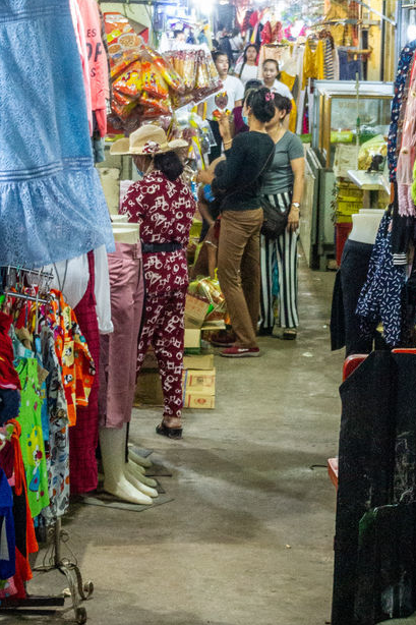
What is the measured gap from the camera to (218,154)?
1096cm

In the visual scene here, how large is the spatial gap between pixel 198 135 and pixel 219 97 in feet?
6.23

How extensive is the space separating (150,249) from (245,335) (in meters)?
2.91

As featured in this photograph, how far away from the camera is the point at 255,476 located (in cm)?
691

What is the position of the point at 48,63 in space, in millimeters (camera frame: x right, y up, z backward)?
(-537, 835, -4096)

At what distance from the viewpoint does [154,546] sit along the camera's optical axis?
19.3 feet

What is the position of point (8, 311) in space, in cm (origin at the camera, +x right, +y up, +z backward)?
(-70, 0, -435)

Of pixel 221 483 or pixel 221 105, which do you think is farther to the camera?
pixel 221 105

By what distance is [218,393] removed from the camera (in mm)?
8655

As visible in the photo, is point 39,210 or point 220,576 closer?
point 39,210

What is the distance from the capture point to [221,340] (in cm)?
1005

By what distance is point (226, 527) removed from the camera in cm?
617

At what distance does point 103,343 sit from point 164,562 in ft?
3.60

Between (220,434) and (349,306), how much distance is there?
44.2 inches

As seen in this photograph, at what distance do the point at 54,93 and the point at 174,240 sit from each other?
297cm

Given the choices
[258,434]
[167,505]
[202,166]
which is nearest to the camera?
[167,505]

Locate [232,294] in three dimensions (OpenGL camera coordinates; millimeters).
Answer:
(191, 141, -9629)

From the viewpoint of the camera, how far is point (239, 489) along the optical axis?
6716 millimetres

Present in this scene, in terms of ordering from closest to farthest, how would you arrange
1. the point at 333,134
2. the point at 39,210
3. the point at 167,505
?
the point at 39,210 < the point at 167,505 < the point at 333,134

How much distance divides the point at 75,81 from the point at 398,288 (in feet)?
10.0

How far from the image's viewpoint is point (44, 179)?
412 cm

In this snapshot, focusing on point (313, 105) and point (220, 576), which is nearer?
point (220, 576)

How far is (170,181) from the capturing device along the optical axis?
7113 mm
